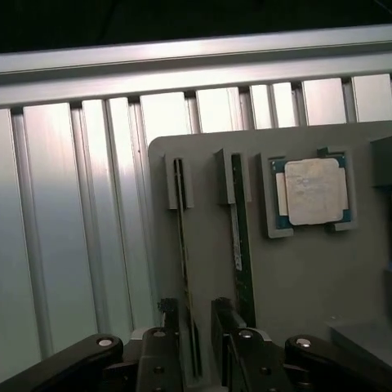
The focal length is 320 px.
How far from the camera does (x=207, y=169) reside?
22.3 cm

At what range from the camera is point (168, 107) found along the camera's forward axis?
22.8 centimetres

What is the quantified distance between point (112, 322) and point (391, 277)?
198 millimetres

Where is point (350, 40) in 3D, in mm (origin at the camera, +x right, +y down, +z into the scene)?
(116, -117, 250)

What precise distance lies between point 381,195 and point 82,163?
21.5 centimetres

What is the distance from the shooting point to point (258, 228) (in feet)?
0.740

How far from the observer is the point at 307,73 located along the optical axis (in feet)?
0.804

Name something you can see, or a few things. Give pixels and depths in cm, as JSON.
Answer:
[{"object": "silver square processor", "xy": [312, 191], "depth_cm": 21.9}, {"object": "grey holder tray", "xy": [303, 277], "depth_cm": 23.0}, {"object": "raised rail", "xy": [156, 64], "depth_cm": 22.8}, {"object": "greener ram stick", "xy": [239, 238], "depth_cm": 20.7}]

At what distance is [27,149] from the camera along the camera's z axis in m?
0.213

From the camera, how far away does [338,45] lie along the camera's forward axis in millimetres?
249

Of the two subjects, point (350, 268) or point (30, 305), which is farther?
point (350, 268)

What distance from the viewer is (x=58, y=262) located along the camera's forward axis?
0.212m

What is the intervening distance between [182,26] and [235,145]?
3.269 ft

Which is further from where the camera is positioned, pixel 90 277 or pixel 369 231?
pixel 369 231

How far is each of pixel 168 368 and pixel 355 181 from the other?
0.206 meters

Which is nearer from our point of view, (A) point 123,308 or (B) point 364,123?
(A) point 123,308

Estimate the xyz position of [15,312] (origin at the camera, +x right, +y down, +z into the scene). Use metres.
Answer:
(-0.121, 0.079, 0.206)

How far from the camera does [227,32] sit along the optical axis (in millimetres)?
1093
